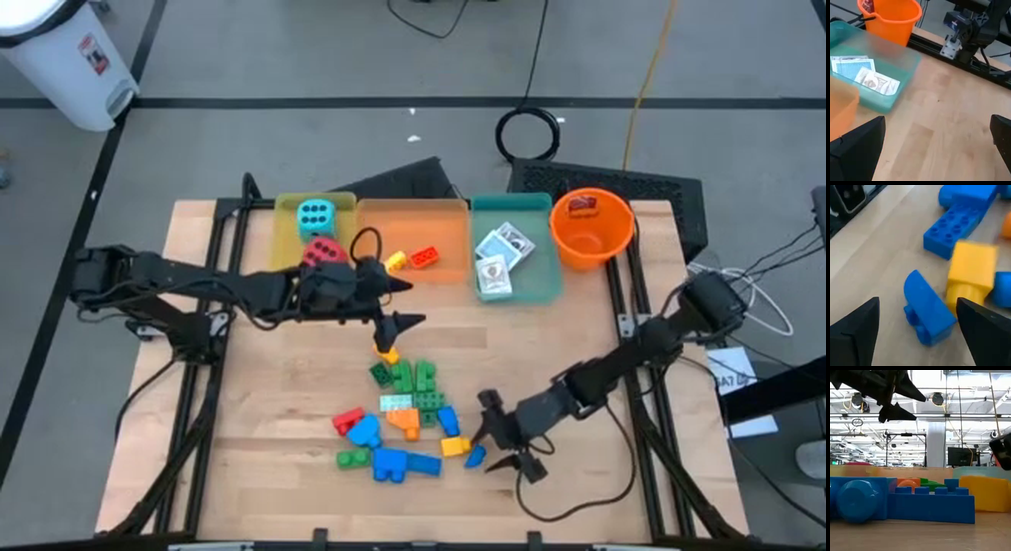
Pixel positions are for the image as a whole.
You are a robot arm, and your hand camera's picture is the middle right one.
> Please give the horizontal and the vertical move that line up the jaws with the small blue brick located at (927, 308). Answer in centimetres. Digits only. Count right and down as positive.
0.5, 0.1
